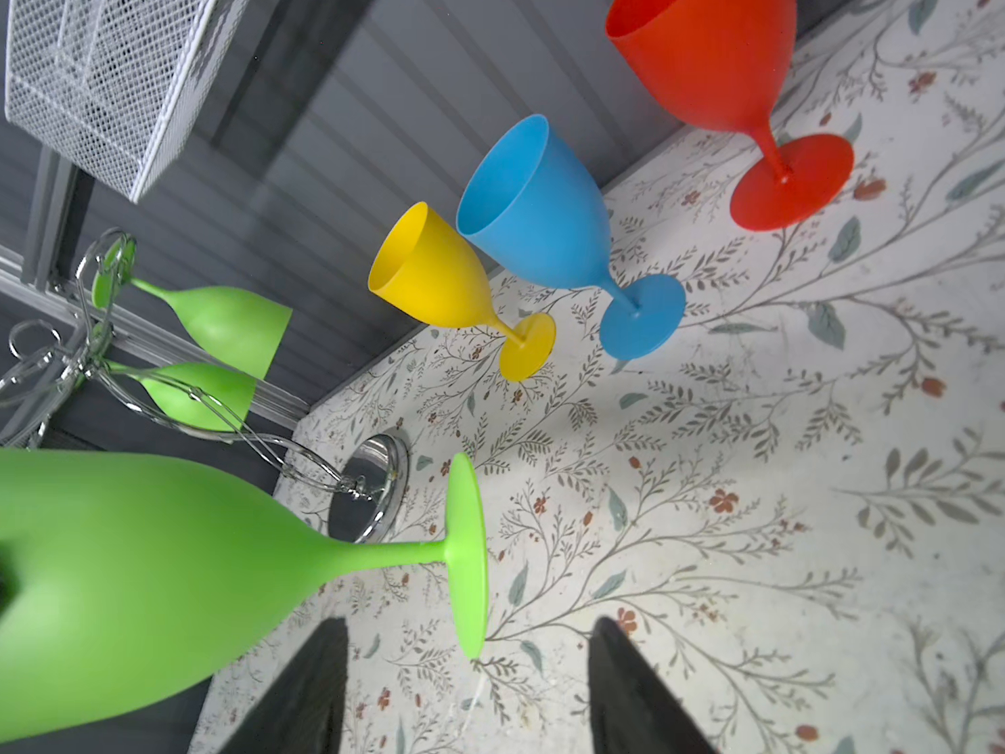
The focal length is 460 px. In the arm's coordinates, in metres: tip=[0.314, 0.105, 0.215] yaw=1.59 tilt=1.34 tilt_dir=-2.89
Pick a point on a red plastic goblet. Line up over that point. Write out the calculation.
Red plastic goblet: at (705, 40)
Where the gripper would land: (797, 750)
Offset right in the picture ≈ 0.124 m (measured in the arm's xy plane; from this camera angle, the point appears left of the landing spot)
Offset up in the picture ≈ 0.244 m
Picture right, in the arm's axes = (cos(yaw), sin(yaw)) = (cos(1.59), sin(1.59)) = (-0.019, 1.000)
Picture up, in the arm's axes = (-sin(yaw), cos(yaw)) = (-1.000, -0.019)
Move = offset right × picture right + offset up × picture up = 0.124 × (-0.019, 1.000) + 0.244 × (-1.000, -0.019) = (-0.246, 0.119) m
Target = tip + move = (0.314, 0.105) + (-0.246, 0.119) = (0.068, 0.224) m
Length of the move = √((-0.246)² + 0.119²) = 0.273 m
Lined up already (within 0.02 m)? 0.273 ≥ 0.02, so no
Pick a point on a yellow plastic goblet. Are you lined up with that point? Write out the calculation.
Yellow plastic goblet: at (430, 277)
Where the gripper would land: (797, 750)
Offset right in the picture ≈ -0.091 m
Offset up in the picture ≈ 0.281 m
Picture right, in the arm's axes = (cos(yaw), sin(yaw)) = (cos(1.59), sin(1.59)) = (-0.019, 1.000)
Picture up, in the arm's axes = (-sin(yaw), cos(yaw)) = (-1.000, -0.019)
Move = offset right × picture right + offset up × picture up = -0.091 × (-0.019, 1.000) + 0.281 × (-1.000, -0.019) = (-0.279, -0.096) m
Target = tip + move = (0.314, 0.105) + (-0.279, -0.096) = (0.035, 0.009) m
Length of the move = √((-0.279)² + (-0.096)²) = 0.295 m
Lined up (within 0.02 m)? 0.295 ≥ 0.02, so no
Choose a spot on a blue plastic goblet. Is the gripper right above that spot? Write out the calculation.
Blue plastic goblet: at (534, 215)
Where the gripper would land: (797, 750)
Offset right in the picture ≈ 0.013 m (measured in the arm's xy plane; from this camera angle, the point appears left of the landing spot)
Offset up in the picture ≈ 0.220 m
Picture right, in the arm's axes = (cos(yaw), sin(yaw)) = (cos(1.59), sin(1.59)) = (-0.019, 1.000)
Picture up, in the arm's axes = (-sin(yaw), cos(yaw)) = (-1.000, -0.019)
Move = offset right × picture right + offset up × picture up = 0.013 × (-0.019, 1.000) + 0.220 × (-1.000, -0.019) = (-0.220, 0.009) m
Target = tip + move = (0.314, 0.105) + (-0.220, 0.009) = (0.094, 0.114) m
Length of the move = √((-0.220)² + 0.009²) = 0.220 m
Lined up (within 0.02 m)? 0.220 ≥ 0.02, so no
